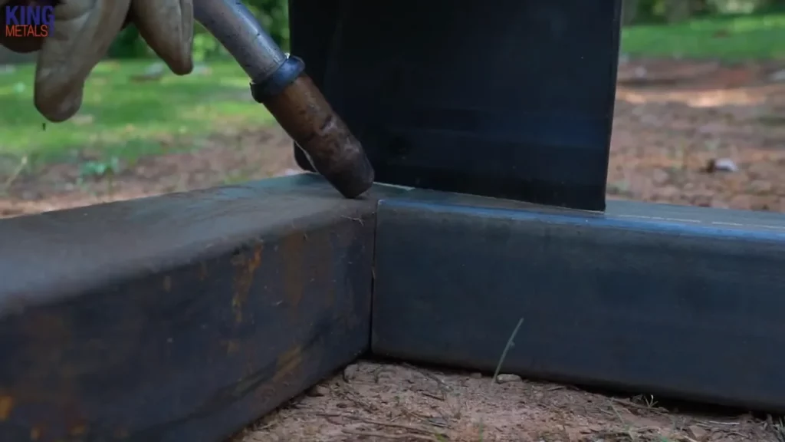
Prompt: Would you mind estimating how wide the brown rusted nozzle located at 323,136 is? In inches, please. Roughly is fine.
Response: 1 in

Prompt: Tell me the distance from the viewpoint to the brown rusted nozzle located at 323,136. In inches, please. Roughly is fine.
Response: 23 in

